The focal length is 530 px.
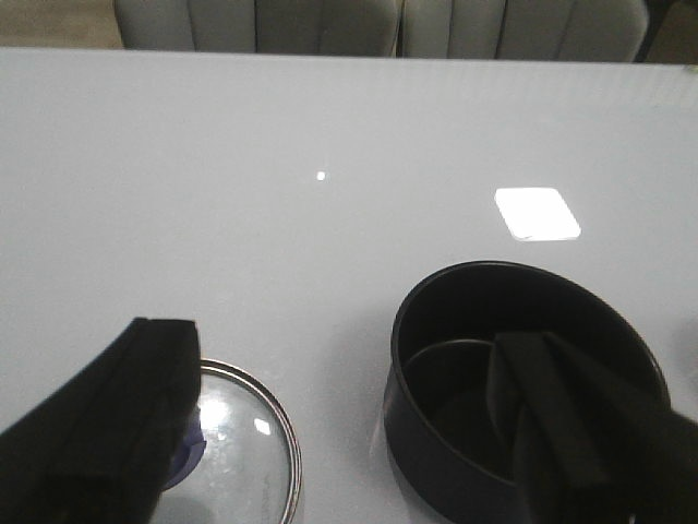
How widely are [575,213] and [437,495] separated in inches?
14.86

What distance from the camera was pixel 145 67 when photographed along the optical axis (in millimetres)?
744

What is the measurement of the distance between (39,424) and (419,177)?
1.850 feet

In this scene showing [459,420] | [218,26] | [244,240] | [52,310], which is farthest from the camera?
[218,26]

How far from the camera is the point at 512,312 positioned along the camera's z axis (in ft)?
1.377

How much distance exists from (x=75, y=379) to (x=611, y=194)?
0.648m

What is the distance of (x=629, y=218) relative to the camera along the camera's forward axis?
59.8 centimetres

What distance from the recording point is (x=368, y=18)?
0.979m

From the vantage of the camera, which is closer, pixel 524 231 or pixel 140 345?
pixel 140 345

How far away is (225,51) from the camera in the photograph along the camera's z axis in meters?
1.041

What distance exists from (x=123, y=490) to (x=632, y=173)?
2.340 ft

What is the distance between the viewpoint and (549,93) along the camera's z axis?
800mm

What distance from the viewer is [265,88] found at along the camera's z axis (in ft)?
2.409

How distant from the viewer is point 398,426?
33.4 centimetres

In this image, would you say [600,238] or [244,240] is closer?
[244,240]

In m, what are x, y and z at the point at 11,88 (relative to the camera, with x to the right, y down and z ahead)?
(-0.422, -0.185, 0.672)

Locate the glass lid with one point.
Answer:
(245, 448)

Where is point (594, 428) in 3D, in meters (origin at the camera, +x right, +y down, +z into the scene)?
(0.038, 0.029, 0.083)
